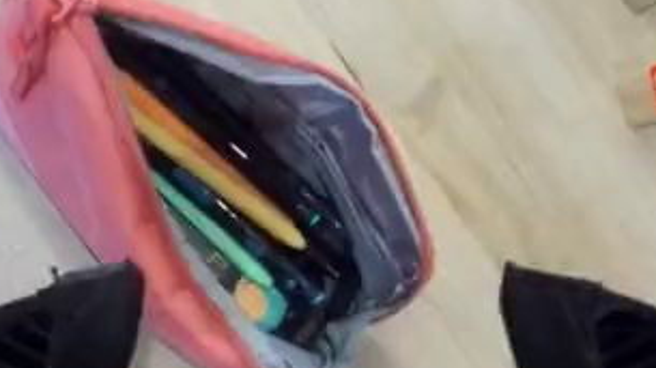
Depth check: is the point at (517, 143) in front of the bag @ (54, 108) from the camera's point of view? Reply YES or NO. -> NO
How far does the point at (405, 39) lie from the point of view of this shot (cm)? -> 45.1cm
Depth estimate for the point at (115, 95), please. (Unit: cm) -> 30.5cm
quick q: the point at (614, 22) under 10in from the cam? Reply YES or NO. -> NO
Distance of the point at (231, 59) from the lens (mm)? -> 326mm
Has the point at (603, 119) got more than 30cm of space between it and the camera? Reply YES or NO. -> YES
